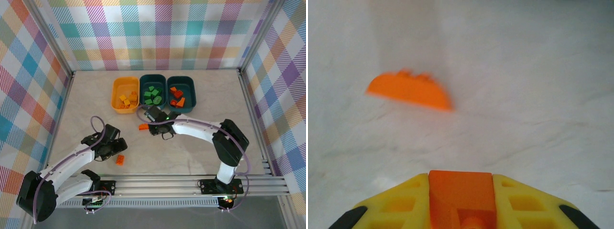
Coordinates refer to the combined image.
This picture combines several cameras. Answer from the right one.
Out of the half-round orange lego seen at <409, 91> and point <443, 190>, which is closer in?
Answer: point <443, 190>
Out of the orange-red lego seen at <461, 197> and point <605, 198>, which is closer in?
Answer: the orange-red lego seen at <461, 197>
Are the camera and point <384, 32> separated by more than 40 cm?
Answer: no
